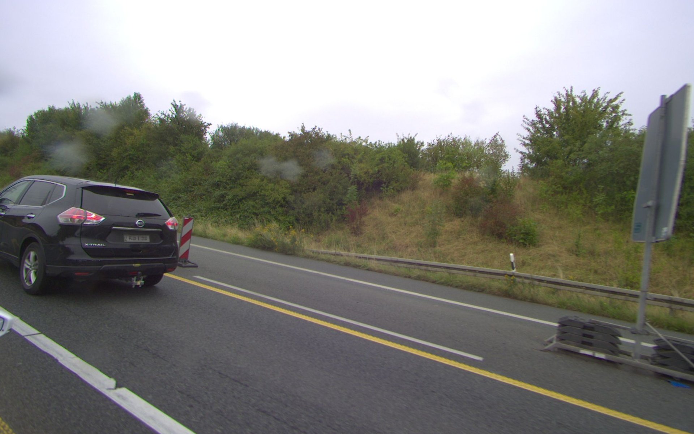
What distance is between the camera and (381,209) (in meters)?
21.5

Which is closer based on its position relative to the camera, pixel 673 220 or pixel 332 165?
pixel 673 220

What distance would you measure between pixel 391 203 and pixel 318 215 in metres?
4.66

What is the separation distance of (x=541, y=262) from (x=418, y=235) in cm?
582

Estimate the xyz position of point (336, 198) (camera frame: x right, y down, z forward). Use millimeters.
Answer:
(-725, -1615, 21213)

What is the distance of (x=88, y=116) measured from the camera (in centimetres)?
4776

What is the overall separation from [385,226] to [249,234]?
23.4 ft

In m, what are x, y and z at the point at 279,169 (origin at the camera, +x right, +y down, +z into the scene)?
(-4.47, -3.55, 23.17)

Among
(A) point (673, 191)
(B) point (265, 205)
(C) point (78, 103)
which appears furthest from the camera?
(C) point (78, 103)

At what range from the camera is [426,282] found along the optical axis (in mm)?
11828

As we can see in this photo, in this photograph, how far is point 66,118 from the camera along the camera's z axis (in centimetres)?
4843

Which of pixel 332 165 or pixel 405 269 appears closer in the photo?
pixel 405 269

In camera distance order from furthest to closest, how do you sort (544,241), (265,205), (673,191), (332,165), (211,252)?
(332,165)
(265,205)
(544,241)
(211,252)
(673,191)

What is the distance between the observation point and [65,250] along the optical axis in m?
4.48

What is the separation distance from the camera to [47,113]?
51.5 meters

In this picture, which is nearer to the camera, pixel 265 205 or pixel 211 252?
pixel 211 252

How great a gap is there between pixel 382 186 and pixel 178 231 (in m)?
19.8

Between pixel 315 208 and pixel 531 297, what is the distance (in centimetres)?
1277

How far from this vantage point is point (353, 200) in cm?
1921

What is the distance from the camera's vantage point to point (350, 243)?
61.4 ft

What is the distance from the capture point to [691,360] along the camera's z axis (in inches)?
188

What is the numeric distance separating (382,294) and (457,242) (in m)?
9.38

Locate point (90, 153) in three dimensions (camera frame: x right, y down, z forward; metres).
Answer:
(-28.47, -7.73, 39.30)
